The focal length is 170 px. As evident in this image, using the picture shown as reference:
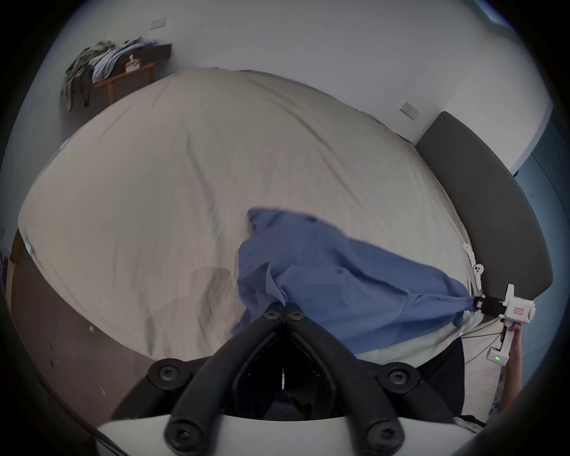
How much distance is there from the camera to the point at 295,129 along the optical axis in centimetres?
45.9

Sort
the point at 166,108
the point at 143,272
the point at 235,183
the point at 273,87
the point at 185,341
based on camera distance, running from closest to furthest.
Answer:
the point at 185,341
the point at 143,272
the point at 235,183
the point at 166,108
the point at 273,87

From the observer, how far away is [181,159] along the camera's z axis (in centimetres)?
27.7

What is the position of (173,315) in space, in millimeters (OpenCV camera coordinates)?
(-132, 103, 155)

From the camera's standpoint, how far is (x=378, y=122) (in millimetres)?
1069

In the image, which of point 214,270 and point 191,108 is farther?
point 191,108

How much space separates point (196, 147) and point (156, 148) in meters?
0.097

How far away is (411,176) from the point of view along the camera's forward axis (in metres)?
0.622

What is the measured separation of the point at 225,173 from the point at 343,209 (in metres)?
0.240

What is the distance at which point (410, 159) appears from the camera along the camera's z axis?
0.794 meters

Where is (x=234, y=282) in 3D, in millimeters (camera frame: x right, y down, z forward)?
(-63, 67, 201)

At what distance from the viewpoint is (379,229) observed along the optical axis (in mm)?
335

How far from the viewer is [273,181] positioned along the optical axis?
1.022 ft

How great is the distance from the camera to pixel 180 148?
29.3 centimetres

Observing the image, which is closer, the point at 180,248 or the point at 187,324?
the point at 187,324

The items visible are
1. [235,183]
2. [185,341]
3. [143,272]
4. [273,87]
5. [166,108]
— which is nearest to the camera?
[185,341]

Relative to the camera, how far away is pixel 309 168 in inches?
14.51

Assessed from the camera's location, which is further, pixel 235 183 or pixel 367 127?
pixel 367 127

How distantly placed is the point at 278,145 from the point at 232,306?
363 mm

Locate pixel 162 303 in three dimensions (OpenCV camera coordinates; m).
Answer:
(-0.149, 0.090, 0.157)

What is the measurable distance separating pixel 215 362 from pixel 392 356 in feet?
1.021

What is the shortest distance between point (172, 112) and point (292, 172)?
438 mm

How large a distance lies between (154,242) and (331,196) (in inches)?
12.95
